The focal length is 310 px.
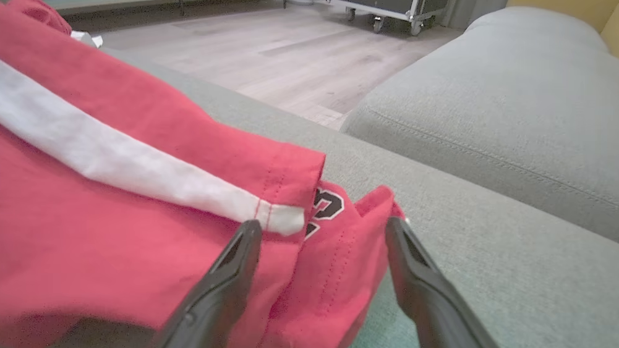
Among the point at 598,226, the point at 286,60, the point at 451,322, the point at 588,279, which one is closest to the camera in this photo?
the point at 451,322

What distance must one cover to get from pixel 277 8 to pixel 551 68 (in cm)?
258.0

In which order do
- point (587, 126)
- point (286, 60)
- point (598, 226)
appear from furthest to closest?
1. point (286, 60)
2. point (587, 126)
3. point (598, 226)

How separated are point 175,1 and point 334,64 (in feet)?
5.120

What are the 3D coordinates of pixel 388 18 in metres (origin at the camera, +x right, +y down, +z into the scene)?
(0.663, -1.303, 2.668)

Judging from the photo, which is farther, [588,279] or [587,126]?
[587,126]

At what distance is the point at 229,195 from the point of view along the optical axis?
11.8cm

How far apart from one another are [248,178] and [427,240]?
0.116m

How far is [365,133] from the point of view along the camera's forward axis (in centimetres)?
46.1

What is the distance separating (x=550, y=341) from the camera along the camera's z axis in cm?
13.0

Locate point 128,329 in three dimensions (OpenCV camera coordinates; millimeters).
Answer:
(-74, 63, 118)

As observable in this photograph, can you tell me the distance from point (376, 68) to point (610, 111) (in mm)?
1362

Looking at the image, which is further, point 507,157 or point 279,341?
point 507,157

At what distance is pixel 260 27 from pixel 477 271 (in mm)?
2341

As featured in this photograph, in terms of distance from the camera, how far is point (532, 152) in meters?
0.375

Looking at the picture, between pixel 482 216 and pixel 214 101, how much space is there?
0.266 metres

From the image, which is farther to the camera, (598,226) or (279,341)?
(598,226)

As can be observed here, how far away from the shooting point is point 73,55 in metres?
0.149

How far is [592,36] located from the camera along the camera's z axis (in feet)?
4.378

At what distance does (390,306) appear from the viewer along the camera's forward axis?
0.136m

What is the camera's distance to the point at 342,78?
1554 mm

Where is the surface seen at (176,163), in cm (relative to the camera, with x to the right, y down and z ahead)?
(-5.3, -0.4, 12.5)

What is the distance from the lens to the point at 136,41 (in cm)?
172.0
